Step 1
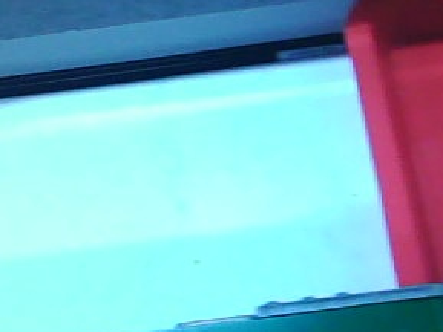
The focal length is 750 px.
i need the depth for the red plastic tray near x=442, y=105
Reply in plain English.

It's about 41.0 cm away.

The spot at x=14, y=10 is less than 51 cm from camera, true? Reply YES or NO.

YES

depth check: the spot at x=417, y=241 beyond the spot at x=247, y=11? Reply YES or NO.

NO

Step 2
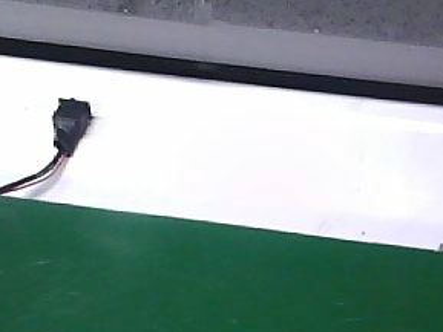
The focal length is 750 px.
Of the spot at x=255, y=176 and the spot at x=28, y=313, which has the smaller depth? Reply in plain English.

the spot at x=28, y=313

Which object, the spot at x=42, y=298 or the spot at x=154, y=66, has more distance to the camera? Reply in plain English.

The spot at x=154, y=66 is the more distant one.

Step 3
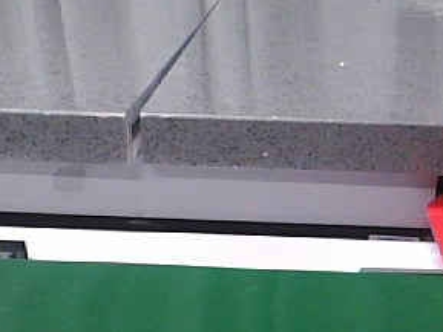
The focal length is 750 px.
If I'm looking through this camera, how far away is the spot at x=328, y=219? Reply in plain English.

About 57.1 cm from the camera.

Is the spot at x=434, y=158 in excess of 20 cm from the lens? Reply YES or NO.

YES

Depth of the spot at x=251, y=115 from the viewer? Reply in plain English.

It's about 53.5 cm away.

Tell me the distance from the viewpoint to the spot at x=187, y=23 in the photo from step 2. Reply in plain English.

That's 50.5 cm.

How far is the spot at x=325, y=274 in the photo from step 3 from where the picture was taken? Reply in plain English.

The spot at x=325, y=274 in the photo from step 3 sits about 37.7 cm away.

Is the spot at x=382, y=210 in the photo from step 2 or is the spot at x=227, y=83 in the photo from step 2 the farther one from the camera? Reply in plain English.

The spot at x=227, y=83 in the photo from step 2, it's more distant.

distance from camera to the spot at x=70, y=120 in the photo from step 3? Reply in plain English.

Looks like 54.1 cm.

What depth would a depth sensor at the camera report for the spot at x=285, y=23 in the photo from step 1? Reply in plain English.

Looks like 42.2 cm.

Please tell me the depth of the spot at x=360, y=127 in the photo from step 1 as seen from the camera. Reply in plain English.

It's 41.1 cm away.

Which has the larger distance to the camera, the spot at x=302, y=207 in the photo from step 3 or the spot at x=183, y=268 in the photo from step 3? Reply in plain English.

The spot at x=302, y=207 in the photo from step 3 is more distant.

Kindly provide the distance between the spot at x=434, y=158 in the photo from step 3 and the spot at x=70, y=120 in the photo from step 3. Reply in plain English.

Best guess: 25.6 cm.

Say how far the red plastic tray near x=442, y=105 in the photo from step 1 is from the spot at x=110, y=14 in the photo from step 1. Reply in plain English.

~18.1 cm

